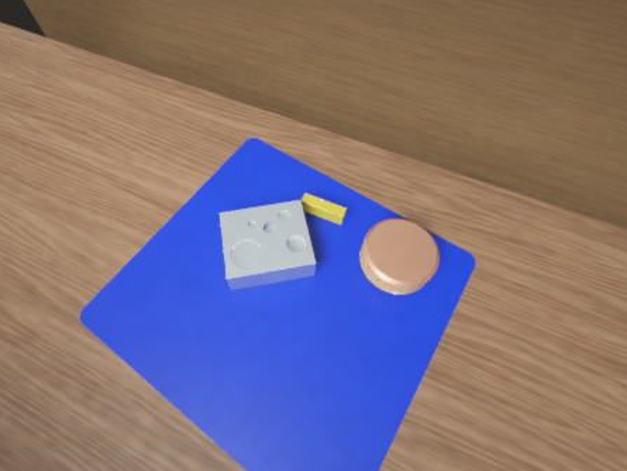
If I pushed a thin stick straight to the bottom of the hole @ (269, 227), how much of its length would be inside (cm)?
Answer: 1.3 centimeters
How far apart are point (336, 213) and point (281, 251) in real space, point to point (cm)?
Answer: 9.1 centimeters
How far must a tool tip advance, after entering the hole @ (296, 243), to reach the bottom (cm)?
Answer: 1.0 centimeters
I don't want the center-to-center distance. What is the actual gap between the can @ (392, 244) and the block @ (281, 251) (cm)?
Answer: 5.7 centimeters
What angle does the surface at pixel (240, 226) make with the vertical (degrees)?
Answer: 90°
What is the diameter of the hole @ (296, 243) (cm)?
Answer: 2.2 centimeters
